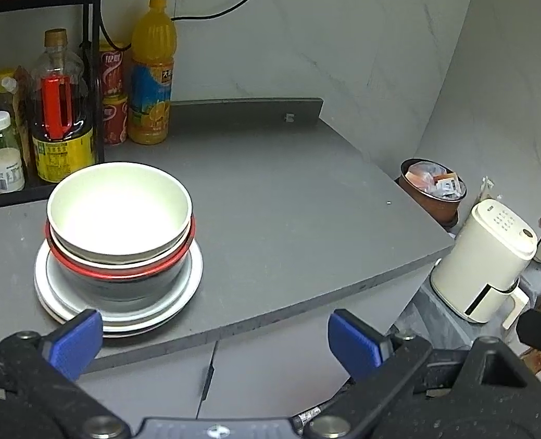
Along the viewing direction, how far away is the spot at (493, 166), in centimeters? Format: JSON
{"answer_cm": 112.3}
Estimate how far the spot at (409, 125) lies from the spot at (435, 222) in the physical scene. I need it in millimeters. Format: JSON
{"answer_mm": 640}
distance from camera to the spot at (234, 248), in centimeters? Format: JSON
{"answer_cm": 55.2}
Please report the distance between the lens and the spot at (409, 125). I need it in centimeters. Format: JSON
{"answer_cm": 126.6}
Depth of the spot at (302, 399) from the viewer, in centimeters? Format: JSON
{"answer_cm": 84.3}
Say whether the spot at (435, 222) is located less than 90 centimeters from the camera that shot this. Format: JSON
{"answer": true}
